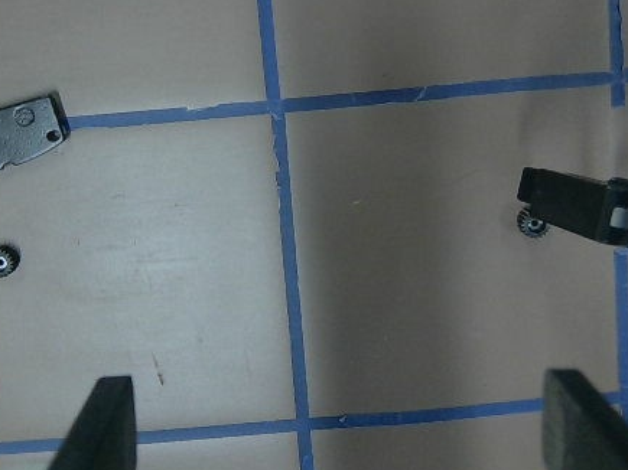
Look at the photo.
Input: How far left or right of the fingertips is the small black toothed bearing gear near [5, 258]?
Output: Left by 0.213 m.
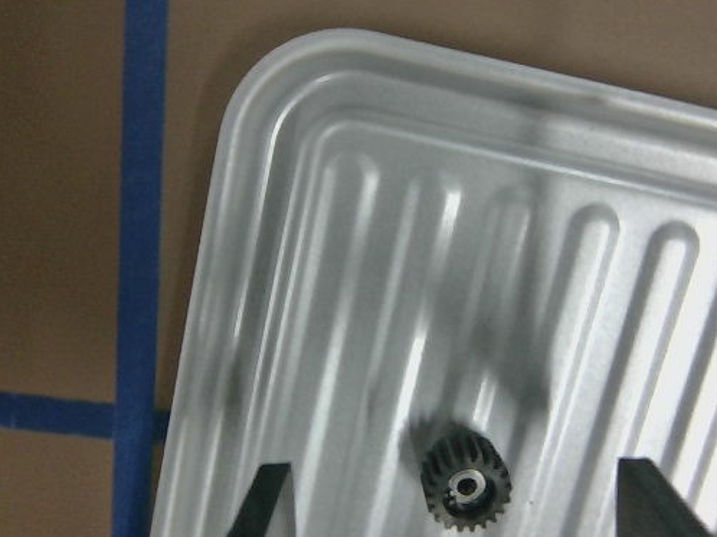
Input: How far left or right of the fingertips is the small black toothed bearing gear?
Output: Right by 0.004 m.
